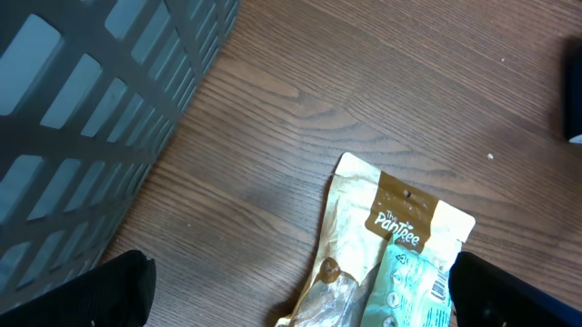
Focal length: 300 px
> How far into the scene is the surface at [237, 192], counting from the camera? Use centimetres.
28.5 cm
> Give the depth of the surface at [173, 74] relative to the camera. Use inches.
7.3 in
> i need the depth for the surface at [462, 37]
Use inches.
12.8 in
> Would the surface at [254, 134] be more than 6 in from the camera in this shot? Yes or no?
yes
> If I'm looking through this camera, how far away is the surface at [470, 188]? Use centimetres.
31.4 cm
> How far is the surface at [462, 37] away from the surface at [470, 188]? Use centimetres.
16.7 cm
